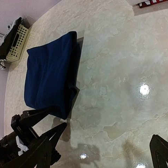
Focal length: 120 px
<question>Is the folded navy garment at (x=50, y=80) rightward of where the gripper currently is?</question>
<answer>No.</answer>
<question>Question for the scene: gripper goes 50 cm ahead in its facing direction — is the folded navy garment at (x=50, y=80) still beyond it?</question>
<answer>No.</answer>
